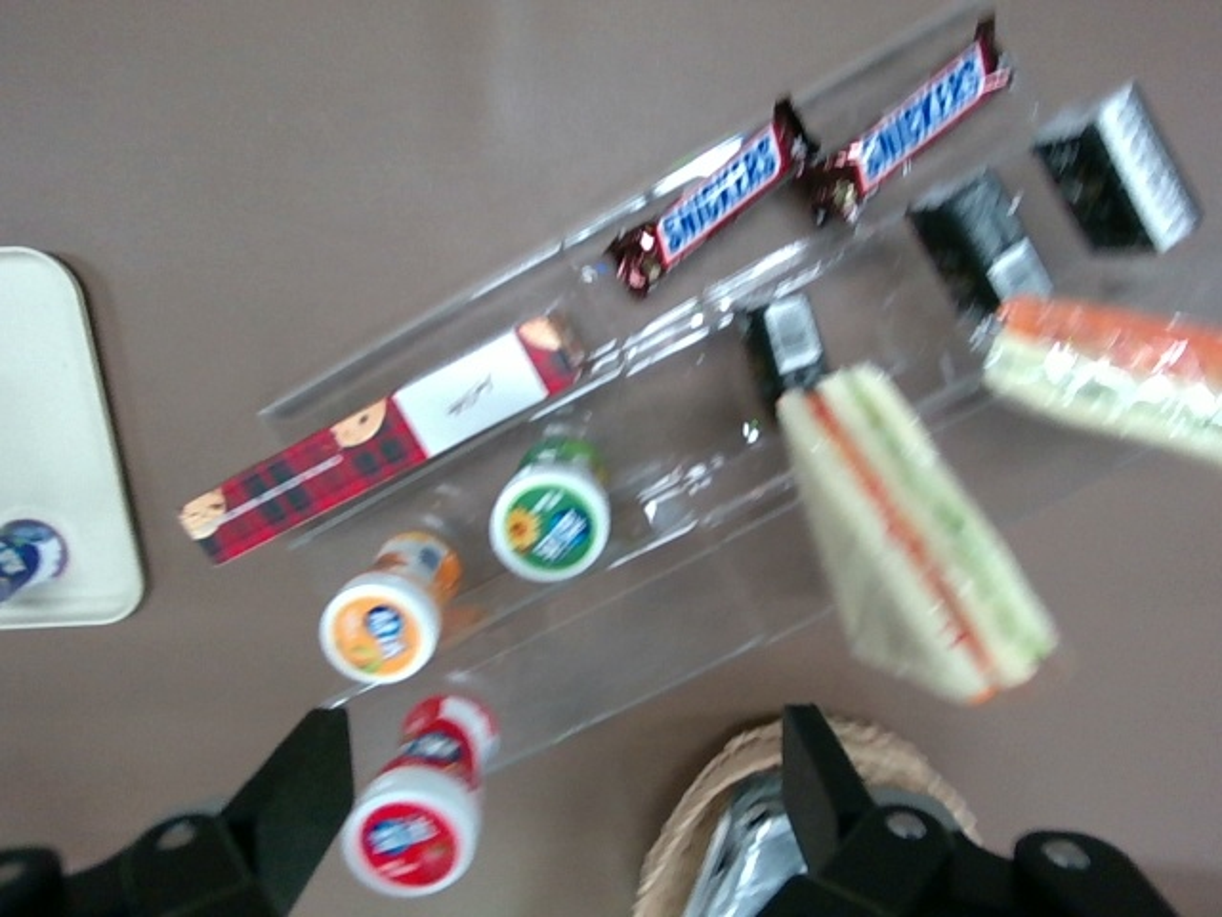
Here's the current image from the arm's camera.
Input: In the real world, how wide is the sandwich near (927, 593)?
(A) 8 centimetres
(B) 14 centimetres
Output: A
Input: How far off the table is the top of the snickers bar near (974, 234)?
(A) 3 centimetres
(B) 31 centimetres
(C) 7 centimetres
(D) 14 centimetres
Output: D
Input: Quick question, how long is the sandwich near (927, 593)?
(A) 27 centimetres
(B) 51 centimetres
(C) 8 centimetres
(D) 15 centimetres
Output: D
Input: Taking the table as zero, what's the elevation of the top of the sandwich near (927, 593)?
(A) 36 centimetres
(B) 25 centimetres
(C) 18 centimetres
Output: B
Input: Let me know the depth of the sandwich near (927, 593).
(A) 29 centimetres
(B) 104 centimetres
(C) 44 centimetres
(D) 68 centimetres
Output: A
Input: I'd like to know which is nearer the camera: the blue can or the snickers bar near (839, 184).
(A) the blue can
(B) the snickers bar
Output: B
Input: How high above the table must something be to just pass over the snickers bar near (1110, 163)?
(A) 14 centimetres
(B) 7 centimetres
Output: A
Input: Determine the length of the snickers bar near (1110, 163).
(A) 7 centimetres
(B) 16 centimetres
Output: A
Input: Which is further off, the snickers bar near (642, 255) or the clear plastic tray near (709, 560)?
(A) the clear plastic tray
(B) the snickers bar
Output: A
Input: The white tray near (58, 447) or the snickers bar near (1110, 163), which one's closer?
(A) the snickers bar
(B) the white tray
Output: A
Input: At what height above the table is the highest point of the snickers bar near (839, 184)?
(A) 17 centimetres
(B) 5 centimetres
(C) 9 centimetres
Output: B
